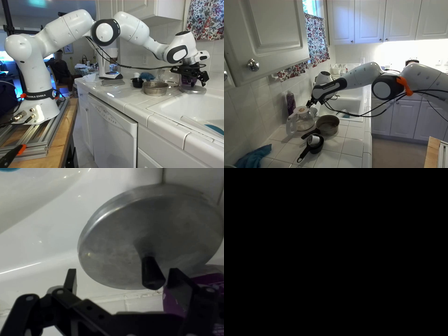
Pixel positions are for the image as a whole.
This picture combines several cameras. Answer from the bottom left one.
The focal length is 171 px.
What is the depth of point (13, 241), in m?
0.287
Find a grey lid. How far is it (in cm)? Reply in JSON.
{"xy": [146, 231], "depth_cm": 16.1}
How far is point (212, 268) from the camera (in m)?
0.237
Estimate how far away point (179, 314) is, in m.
0.225
